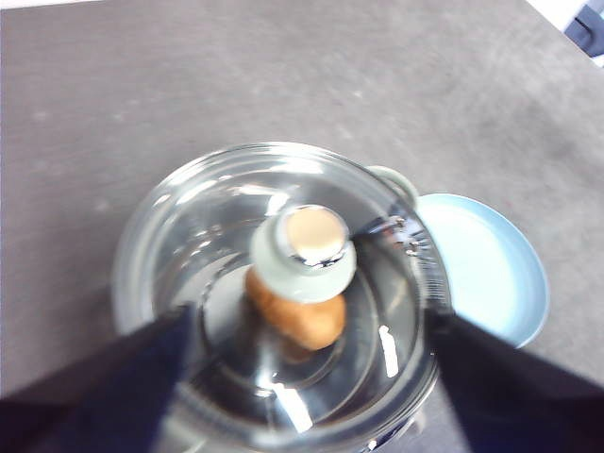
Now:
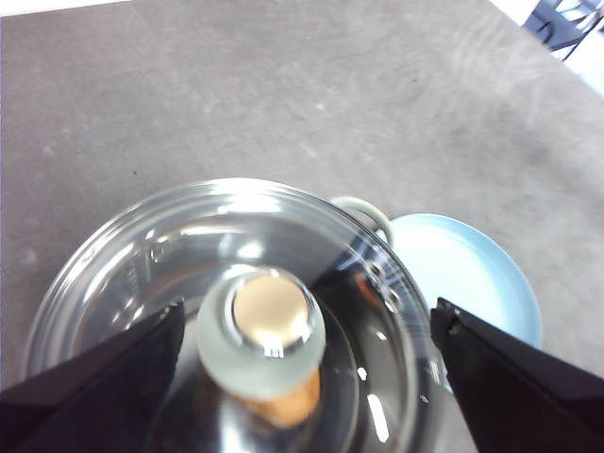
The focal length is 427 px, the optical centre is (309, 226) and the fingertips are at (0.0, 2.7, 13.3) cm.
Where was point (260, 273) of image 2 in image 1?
[308, 205]
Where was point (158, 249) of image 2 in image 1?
[217, 198]
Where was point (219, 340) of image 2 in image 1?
[271, 257]
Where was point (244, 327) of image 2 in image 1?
[293, 242]
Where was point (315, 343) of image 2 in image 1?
[347, 267]
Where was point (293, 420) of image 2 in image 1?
[321, 341]
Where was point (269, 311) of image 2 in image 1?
[313, 234]
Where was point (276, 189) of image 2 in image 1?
[319, 153]
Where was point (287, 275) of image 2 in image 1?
[329, 209]
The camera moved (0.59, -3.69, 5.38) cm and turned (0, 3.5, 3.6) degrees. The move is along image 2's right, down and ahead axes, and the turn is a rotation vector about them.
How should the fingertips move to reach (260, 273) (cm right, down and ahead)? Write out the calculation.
In image 1: (308, 205)
Lens distortion: small
Without the rotation = (308, 205) rotated by (0, -3.5, -3.6) degrees = (281, 206)
Disparity in y = 206 - 273 = -67 px
Pixels from centre = 206 - 226 = -20 px
Depth = (focal length * move down - pixels from centre * move ahead) / disparity = (427 * (-3.69) - (-20) * 5.38) / (-67) = (-1575.63 - (-107.6)) / (-67) = -1468.03 / (-67) = 21.9 cm
Right of the camera = (x - centre x) * depth / focal length = (260 - 309) * 21.9 / 427 = -2.5 cm
Down from the camera = (y - centre y) * depth / focal length = (273 - 226) * 21.9 / 427 = 2.4 cm
From the fingertips = (right, down, depth) - fingertips = (-2.5, 2.4, 21.9) - (0.0, 2.7, 13.3) = (-2.5, -0.3, 8.6) cm
Between the fingers? no
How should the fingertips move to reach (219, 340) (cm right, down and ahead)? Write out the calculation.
In image 1: (271, 257)
Lens distortion: small
Without the rotation = (271, 257) rotated by (0, -3.5, -3.6) degrees = (247, 260)
Disparity in y = 260 - 340 = -80 px
Pixels from centre = 260 - 226 = 34 px
Depth = (focal length * move down - pixels from centre * move ahead) / disparity = (427 * (-3.69) - 34 * 5.38) / (-80) = (-1575.63 - 182.92) / (-80) = -1758.55 / (-80) = 22.0 cm
Right of the camera = (x - centre x) * depth / focal length = (219 - 309) * 22.0 / 427 = -4.6 cm
Down from the camera = (y - centre y) * depth / focal length = (340 - 226) * 22.0 / 427 = 5.9 cm
From the fingertips = (right, down, depth) - fingertips = (-4.6, 5.9, 22.0) - (0.0, 2.7, 13.3) = (-4.6, 3.2, 8.7) cm
Between the fingers? no
